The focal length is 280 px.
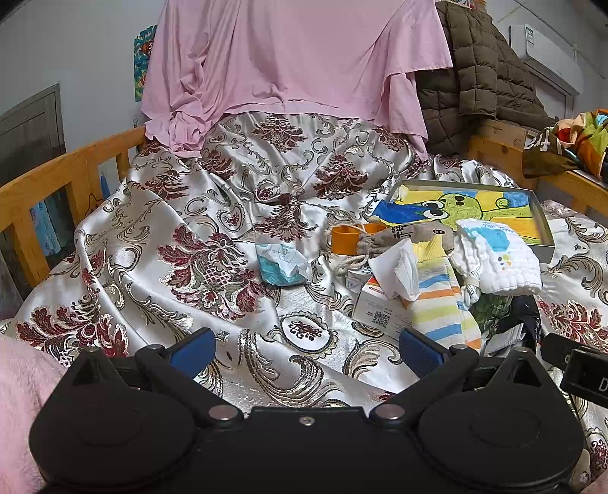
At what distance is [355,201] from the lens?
0.67 m

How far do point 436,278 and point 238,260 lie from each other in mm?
255

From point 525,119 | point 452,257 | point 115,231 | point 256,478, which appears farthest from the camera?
point 525,119

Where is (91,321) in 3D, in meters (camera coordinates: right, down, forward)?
(-0.224, 0.061, 0.228)

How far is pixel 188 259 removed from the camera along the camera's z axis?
321 mm

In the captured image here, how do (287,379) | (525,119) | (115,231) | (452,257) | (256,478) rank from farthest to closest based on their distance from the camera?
(525,119)
(115,231)
(452,257)
(287,379)
(256,478)

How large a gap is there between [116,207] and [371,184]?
2.074 feet

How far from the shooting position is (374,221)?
52.1 centimetres

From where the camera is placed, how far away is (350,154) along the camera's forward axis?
0.75m

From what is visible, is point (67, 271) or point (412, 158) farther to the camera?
point (412, 158)

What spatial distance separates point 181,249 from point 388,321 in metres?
0.26

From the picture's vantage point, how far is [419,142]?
859mm

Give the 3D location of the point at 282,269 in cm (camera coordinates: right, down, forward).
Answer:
(-3.0, 0.9, 35.0)

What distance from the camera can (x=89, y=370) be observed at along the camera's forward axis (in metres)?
0.07

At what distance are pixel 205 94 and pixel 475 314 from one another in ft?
3.70

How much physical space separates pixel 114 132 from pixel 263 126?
830 mm

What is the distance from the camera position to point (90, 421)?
44 mm

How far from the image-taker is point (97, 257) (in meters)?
0.31

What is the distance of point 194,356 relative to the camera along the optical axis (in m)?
0.11

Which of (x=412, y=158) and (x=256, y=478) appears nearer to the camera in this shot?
(x=256, y=478)

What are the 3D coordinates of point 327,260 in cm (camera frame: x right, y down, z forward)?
(3.1, -0.3, 43.3)

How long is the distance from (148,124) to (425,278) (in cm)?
96.2

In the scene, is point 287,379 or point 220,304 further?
point 220,304
